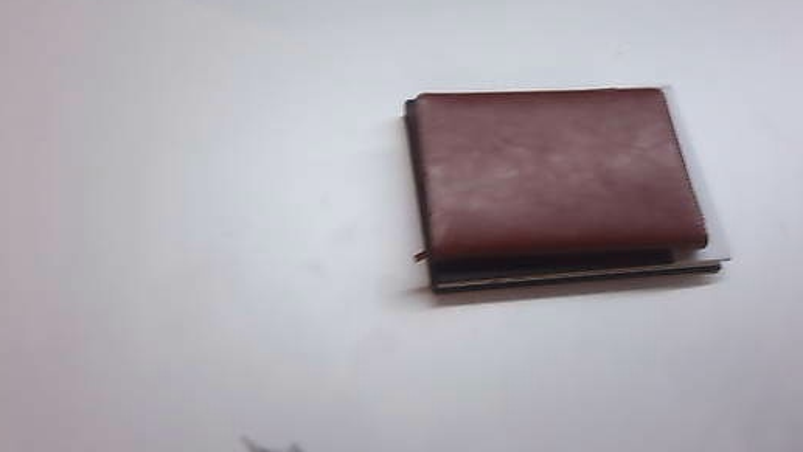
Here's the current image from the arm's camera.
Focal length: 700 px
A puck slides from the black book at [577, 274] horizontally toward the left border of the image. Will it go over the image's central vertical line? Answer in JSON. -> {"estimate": "yes"}
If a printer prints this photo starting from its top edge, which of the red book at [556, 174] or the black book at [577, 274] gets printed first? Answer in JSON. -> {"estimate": "the red book"}
